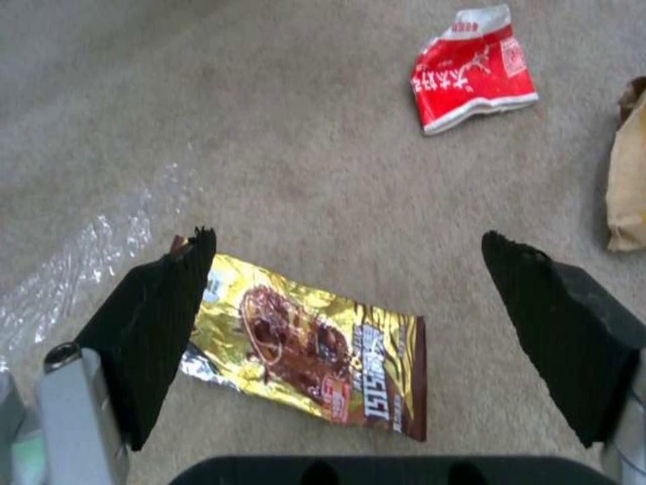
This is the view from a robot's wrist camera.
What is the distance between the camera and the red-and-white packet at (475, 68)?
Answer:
The depth is 15.5 inches.
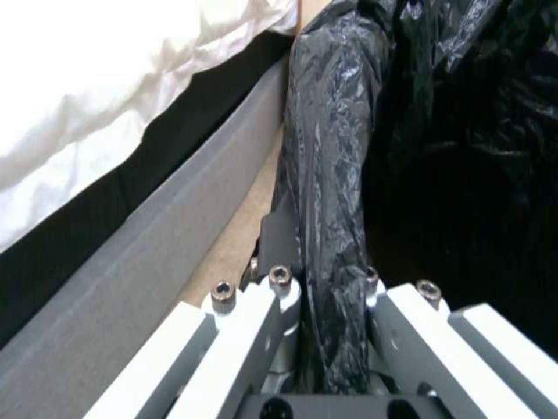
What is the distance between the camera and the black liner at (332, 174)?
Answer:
The depth is 4.0 inches.
